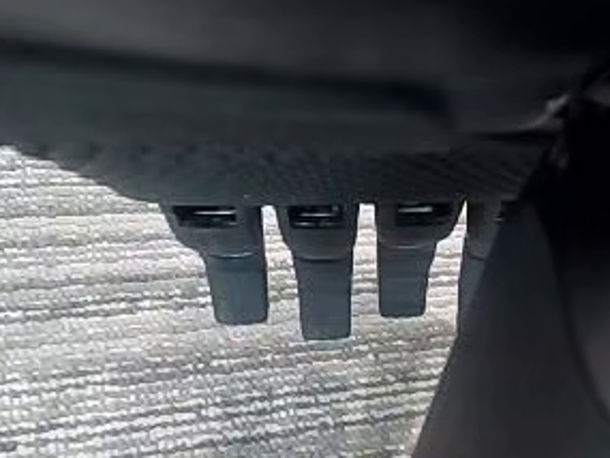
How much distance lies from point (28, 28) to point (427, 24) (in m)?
0.034

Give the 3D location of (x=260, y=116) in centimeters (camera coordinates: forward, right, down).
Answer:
(7.0, -0.5, -1.2)

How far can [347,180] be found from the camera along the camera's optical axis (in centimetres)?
8.7

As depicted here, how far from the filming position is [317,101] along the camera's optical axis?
67 millimetres

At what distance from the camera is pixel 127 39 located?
0.200 feet

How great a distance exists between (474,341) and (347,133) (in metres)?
0.027

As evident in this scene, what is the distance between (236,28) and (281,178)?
0.101 feet

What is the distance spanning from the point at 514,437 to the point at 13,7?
0.059 meters

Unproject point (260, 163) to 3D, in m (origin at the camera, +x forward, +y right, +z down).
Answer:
(0.083, -0.005, -0.008)

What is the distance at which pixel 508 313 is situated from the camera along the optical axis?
0.212ft

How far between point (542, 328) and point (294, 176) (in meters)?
0.039

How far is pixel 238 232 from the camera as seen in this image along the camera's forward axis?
124 mm

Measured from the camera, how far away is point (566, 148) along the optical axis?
0.218ft

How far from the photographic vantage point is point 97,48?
62mm

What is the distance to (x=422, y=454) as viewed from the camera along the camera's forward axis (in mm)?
78

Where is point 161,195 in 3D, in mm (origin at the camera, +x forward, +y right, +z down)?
(94, -20, -4)

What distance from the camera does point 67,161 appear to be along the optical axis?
84 mm
